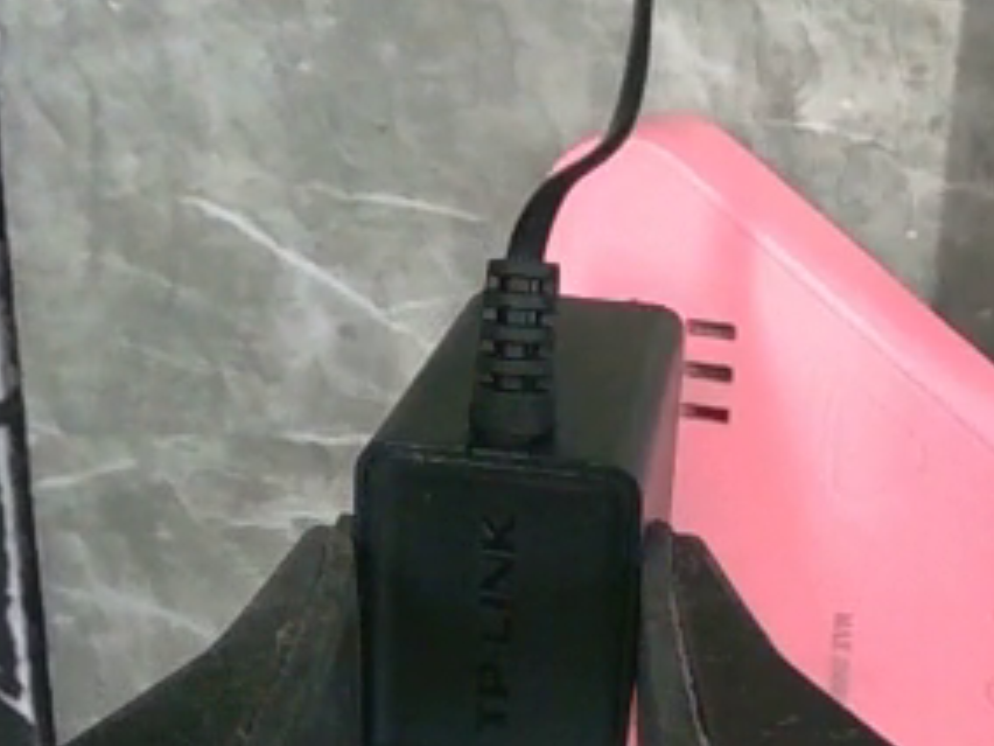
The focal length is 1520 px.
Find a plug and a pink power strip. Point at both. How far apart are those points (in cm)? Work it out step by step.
Plug: pixel (495, 523), depth ≈ 13.3 cm
Pink power strip: pixel (960, 572), depth ≈ 21.8 cm
Difference across the image ≈ 6.4 cm
Depth difference = 21.8 - 13.3 = 8.5 cm
Distance = sqrt(difference across the image^2 + depth difference^2) = sqrt(6.4^2 + 8.5^2) = 10.6 cm
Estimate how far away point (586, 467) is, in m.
0.132
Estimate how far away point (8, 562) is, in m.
0.265
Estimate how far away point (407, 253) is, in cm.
25.6
